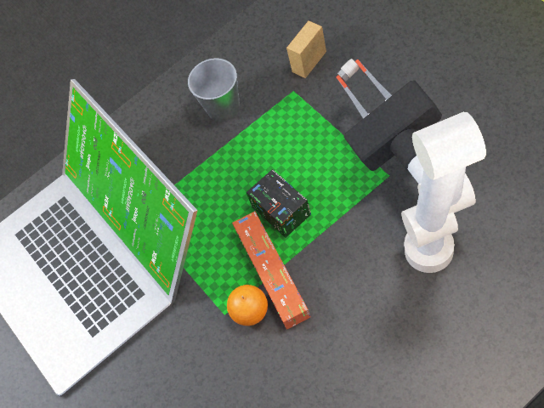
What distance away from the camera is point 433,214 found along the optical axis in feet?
3.608

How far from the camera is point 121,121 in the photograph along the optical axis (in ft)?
5.010

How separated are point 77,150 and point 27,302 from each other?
10.82 inches

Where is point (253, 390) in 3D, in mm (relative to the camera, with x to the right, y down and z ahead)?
(-28, 290, 1241)

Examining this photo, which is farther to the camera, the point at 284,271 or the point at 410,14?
the point at 410,14

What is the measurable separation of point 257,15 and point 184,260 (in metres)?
0.585

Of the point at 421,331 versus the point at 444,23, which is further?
the point at 444,23

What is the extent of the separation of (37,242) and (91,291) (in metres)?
0.150

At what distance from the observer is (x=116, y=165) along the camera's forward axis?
1.309 metres

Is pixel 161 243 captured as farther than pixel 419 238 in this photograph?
Yes

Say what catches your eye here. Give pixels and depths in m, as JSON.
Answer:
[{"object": "box", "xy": [306, 49], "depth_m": 1.449}]

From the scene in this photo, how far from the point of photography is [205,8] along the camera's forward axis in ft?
8.526

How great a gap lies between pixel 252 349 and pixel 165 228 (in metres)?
0.239

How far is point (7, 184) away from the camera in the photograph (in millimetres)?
2403

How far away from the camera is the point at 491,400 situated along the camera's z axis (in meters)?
1.175

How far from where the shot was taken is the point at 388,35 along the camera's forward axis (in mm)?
1516

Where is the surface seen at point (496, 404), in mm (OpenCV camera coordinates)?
(330, 294, 1171)

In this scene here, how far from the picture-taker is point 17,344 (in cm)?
134.6
